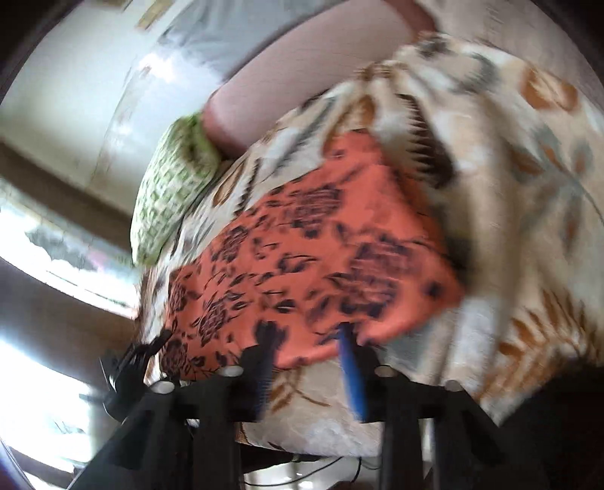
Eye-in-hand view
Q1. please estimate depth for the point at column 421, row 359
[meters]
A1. 0.14 meters

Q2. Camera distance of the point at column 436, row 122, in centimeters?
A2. 21 centimeters

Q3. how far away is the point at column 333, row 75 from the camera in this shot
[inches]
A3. 17 inches

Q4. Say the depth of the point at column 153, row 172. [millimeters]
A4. 589 millimeters

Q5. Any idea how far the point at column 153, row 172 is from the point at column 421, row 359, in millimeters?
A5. 815 millimeters

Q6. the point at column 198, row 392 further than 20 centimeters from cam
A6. no

